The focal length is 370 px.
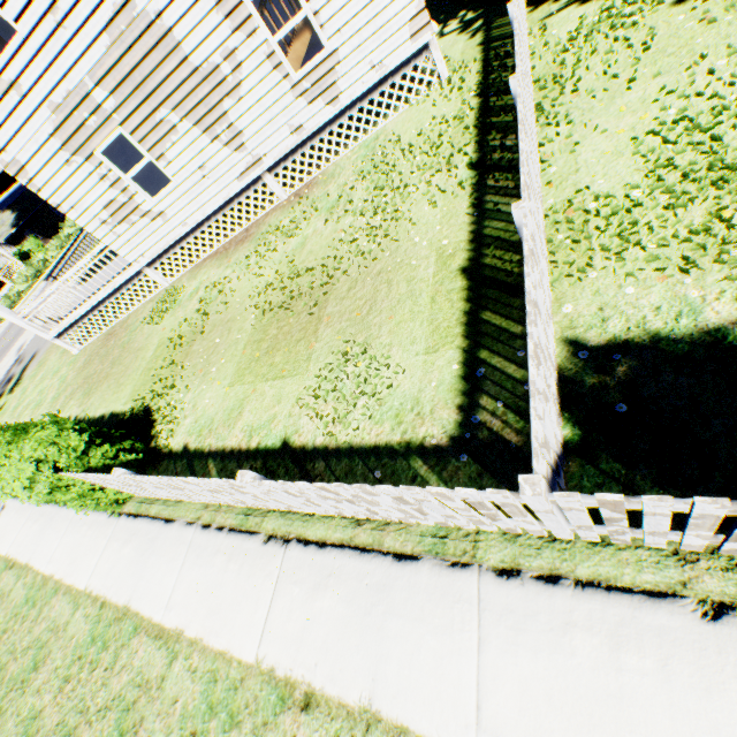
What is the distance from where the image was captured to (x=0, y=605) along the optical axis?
22.8ft

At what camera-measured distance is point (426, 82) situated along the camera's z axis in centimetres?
935

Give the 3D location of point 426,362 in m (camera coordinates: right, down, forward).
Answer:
(0.73, -0.08, 4.65)

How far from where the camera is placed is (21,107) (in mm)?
8242

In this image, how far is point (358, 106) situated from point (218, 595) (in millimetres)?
10397

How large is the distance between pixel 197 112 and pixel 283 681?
35.7ft

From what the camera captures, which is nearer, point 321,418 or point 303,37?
point 321,418

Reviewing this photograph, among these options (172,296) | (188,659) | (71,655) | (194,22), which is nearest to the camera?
(188,659)

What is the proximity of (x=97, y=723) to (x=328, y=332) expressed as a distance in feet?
18.6

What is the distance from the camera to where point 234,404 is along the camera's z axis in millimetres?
6449

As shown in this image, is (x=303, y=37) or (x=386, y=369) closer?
(x=386, y=369)

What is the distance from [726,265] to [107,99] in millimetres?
11606

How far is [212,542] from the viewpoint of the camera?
4863 millimetres

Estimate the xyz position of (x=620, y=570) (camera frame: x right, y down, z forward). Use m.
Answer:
(1.78, 1.43, 2.60)

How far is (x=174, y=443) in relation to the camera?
6832mm

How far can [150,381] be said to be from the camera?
8.88 meters

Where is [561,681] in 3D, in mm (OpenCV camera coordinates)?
(1297, 2103, 2479)

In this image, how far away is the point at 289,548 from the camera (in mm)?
4176

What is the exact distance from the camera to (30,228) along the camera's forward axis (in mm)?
48875

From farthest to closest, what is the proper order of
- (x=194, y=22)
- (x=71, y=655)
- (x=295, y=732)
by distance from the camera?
(x=194, y=22)
(x=71, y=655)
(x=295, y=732)

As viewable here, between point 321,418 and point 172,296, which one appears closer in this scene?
point 321,418

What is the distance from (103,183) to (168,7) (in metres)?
4.39

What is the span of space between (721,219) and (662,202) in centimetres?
65
